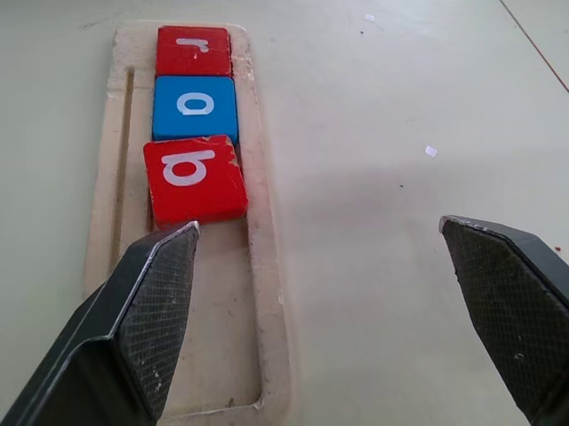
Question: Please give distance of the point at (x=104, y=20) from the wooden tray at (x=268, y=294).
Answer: about 0.154 metres

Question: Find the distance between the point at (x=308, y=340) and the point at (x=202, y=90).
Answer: about 0.104 metres

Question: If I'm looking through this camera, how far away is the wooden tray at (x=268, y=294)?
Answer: about 0.109 metres

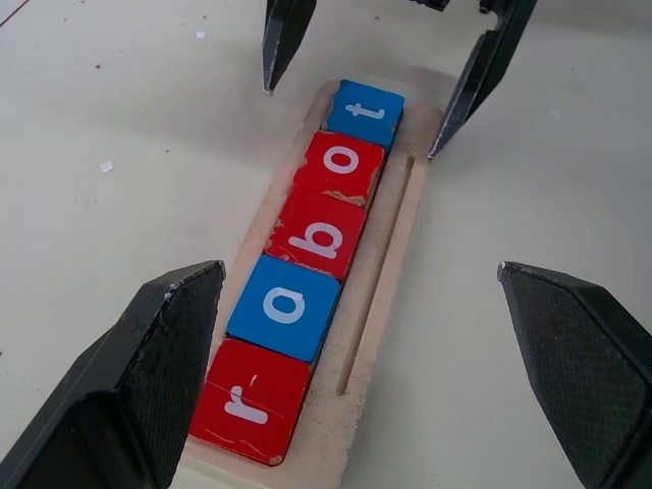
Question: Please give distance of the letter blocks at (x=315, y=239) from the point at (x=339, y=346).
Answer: about 0.039 metres

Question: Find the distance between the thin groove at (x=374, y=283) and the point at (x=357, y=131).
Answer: about 0.067 metres

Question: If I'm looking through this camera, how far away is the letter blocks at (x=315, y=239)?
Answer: about 0.147 metres

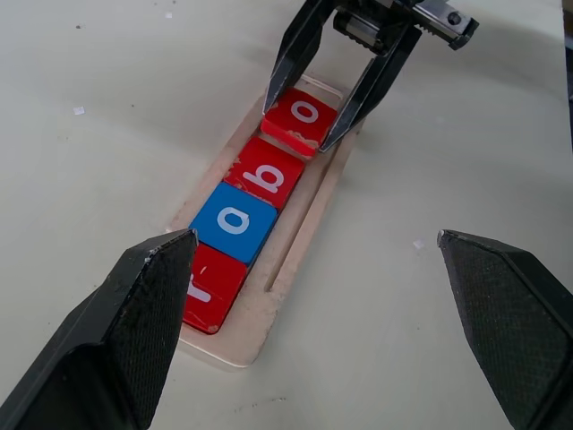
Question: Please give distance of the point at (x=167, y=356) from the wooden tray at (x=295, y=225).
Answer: about 0.100 metres

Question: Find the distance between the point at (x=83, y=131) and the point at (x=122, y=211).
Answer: about 0.051 metres

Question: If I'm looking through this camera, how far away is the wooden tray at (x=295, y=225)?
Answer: about 0.170 metres

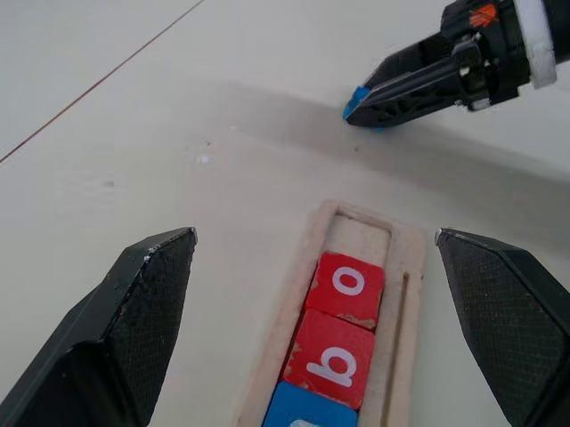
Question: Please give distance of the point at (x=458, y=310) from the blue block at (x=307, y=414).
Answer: about 0.068 metres

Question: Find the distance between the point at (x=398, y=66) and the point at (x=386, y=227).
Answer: about 0.105 metres

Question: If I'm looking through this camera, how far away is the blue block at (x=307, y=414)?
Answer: about 0.125 metres

